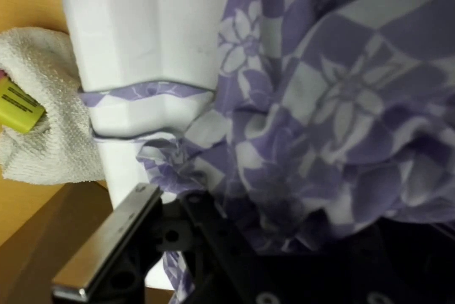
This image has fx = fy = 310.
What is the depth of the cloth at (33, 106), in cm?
29.6
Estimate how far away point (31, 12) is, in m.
0.299
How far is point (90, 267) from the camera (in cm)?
8.4
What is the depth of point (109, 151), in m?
0.182
